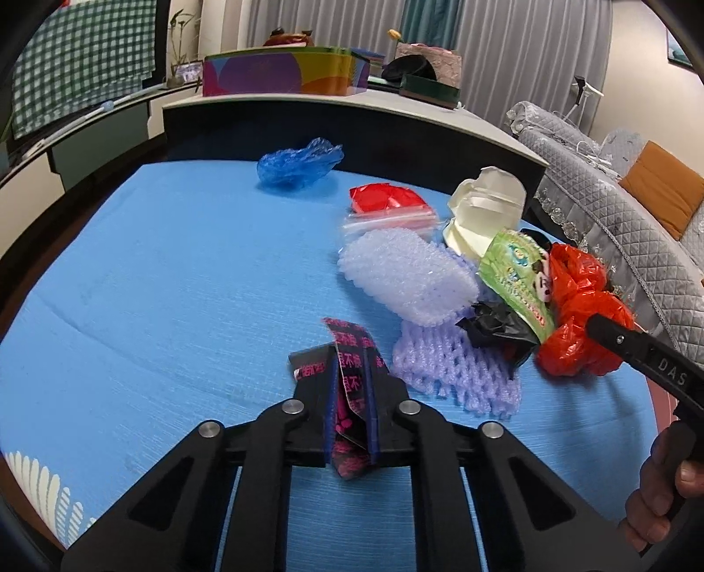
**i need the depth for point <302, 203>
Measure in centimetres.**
27.1 centimetres, roughly.

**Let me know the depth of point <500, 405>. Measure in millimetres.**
It's about 134 millimetres away.

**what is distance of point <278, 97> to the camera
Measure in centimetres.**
Looks like 27.4 centimetres.

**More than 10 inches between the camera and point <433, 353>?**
no

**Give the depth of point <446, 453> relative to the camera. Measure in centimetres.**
Its depth is about 5.7 centimetres.

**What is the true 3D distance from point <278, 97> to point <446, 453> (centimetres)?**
roughly 37.8 centimetres

